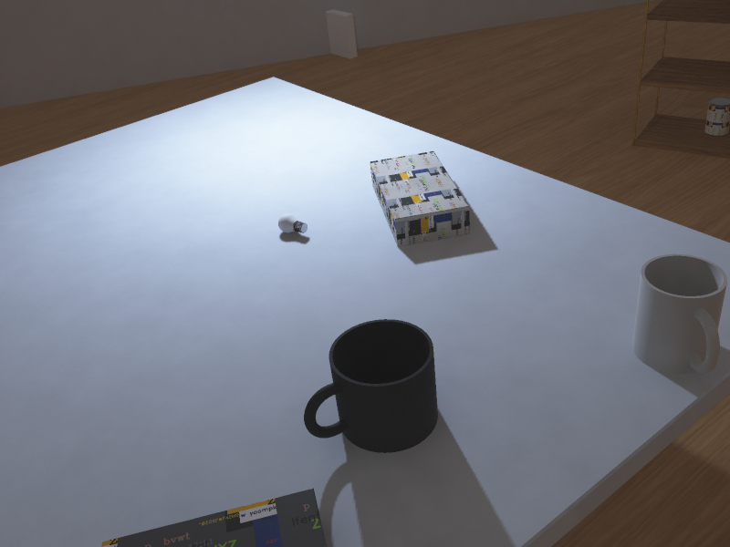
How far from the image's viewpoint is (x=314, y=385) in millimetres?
717

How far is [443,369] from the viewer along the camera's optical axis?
71.7 cm

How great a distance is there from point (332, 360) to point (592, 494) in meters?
0.235

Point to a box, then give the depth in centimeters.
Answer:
(419,199), 93.3 centimeters

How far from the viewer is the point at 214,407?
0.706 m

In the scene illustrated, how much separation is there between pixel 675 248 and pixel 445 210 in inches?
10.62

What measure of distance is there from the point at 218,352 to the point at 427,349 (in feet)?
0.815

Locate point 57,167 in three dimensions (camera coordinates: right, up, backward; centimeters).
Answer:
(-52.5, 18.1, -125.5)

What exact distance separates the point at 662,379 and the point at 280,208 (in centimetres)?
56.9

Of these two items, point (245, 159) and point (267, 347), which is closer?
point (267, 347)

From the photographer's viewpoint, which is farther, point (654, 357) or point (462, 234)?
point (462, 234)

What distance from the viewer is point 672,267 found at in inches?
27.36

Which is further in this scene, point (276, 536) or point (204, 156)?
point (204, 156)

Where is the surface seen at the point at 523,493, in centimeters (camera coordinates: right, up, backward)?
(12.5, -17.5, -58.3)

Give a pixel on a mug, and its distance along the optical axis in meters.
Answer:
[679,317], 0.645 meters

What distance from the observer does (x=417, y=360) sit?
67.3 cm

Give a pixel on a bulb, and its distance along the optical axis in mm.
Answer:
(291, 224), 960 mm

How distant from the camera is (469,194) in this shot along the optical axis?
101.5 cm

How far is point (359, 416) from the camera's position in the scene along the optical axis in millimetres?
618

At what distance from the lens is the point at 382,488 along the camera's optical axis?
1.976 feet
